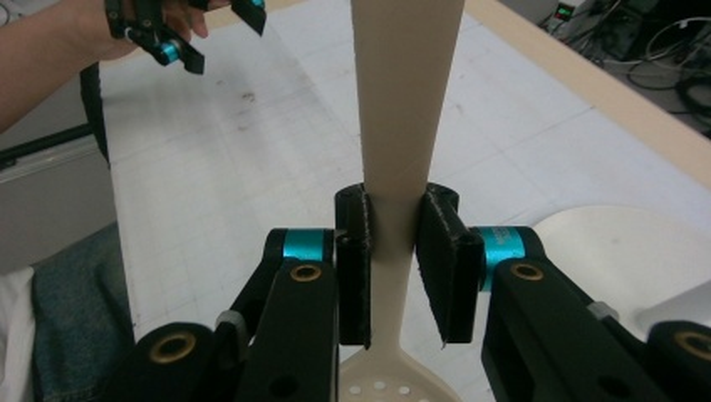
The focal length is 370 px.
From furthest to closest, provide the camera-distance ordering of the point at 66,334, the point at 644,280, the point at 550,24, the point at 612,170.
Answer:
the point at 550,24 > the point at 66,334 > the point at 612,170 > the point at 644,280

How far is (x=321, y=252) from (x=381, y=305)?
0.239ft

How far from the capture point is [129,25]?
291 mm

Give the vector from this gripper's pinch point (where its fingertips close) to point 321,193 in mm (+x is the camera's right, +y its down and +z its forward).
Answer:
(-42, -13, 246)

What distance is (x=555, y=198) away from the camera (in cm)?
33.8

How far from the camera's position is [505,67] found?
450 millimetres

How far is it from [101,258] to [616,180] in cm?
56.3

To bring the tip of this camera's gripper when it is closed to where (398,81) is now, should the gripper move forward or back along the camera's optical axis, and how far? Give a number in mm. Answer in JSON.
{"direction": "back", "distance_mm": 42}

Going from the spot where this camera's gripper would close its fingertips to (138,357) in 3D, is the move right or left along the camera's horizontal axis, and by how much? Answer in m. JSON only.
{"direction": "left", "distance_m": 0.039}

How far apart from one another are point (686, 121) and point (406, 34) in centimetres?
168.2

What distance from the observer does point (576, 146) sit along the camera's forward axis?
1.219 ft

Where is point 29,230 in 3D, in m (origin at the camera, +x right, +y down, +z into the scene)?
(-1.046, 0.096, 1.163)

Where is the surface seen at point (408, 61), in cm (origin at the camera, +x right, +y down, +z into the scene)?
(1.0, -2.6, 6.7)

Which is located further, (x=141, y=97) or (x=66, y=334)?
(x=141, y=97)

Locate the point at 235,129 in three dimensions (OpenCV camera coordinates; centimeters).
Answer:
(-13.7, -8.1, 41.7)

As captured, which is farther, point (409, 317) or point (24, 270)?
point (24, 270)

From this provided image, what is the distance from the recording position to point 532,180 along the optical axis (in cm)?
35.2

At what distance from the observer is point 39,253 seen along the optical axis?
111.3 cm

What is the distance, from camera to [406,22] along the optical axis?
6.2 cm

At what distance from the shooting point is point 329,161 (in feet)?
1.252

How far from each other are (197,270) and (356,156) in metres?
0.188

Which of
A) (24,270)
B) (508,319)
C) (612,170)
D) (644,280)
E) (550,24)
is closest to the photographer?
(508,319)

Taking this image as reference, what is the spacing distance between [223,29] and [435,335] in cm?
51.5

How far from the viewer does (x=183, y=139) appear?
1.356ft

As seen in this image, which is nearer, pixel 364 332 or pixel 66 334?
pixel 364 332

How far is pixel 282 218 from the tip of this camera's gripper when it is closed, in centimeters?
24.5

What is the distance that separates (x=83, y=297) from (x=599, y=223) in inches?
21.01
